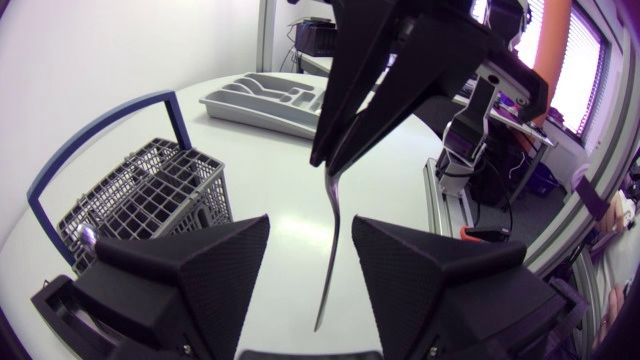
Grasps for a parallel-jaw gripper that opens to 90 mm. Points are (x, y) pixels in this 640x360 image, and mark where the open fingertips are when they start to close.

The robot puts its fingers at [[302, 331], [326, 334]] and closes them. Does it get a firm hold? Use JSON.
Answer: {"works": false, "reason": "misses"}

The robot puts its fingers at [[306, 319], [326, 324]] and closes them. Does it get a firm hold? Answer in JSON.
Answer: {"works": true}

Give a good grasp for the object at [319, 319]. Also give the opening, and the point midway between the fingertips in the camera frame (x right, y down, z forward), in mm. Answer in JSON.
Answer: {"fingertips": [[306, 322], [329, 322]], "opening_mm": 26, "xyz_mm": [8, 180, 211]}

